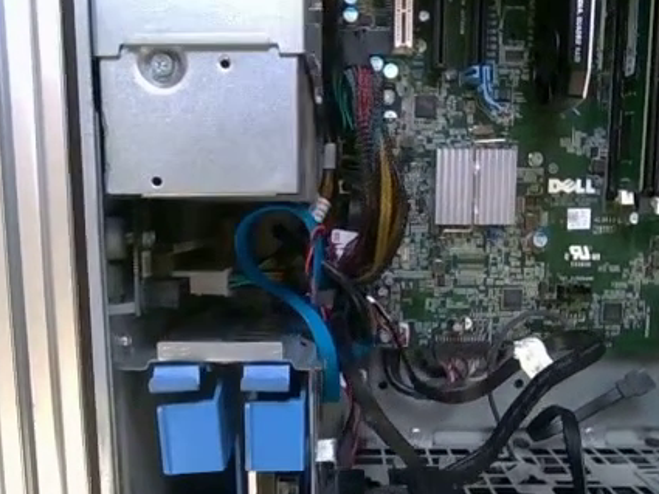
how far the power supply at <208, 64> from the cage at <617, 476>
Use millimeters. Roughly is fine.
287
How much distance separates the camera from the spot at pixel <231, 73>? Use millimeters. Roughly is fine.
197
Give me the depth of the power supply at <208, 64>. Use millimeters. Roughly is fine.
197
